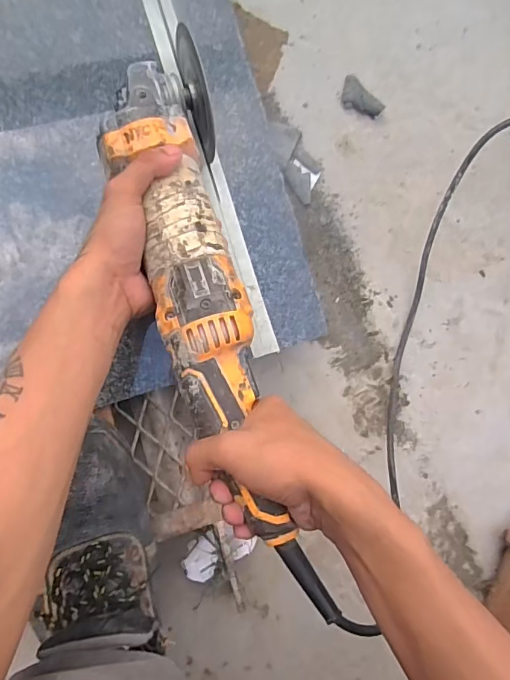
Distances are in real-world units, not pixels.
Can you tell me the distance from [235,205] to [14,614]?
0.336 meters

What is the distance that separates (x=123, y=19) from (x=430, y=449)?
1.685 feet

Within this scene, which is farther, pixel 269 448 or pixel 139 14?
pixel 139 14

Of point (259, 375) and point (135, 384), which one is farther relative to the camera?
point (259, 375)

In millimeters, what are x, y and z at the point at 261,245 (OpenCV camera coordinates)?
(6, -86, 428)

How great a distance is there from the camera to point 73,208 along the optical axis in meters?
0.404

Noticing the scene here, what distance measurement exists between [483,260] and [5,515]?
51.3 cm

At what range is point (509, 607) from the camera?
49.8 centimetres

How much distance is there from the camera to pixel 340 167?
51.0 cm

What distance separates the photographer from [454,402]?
51.7 centimetres

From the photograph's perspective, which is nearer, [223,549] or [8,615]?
[8,615]

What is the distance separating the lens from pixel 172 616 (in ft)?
1.570

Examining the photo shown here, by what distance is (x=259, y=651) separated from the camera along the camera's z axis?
482 mm

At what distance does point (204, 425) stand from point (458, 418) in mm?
330

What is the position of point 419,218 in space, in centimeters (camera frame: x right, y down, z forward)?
(18.1, -13.4, 51.8)

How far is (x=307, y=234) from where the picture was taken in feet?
1.647

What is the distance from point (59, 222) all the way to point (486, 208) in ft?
1.480

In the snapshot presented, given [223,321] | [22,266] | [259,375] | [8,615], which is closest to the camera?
[8,615]

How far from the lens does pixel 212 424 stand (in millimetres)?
312

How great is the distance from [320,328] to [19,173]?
29.3 centimetres

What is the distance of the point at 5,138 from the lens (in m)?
0.398

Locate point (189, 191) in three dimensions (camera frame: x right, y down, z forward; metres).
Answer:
(-0.047, -0.107, 0.339)

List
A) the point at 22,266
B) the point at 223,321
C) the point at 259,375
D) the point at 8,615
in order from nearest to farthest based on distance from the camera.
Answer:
the point at 8,615 < the point at 223,321 < the point at 22,266 < the point at 259,375
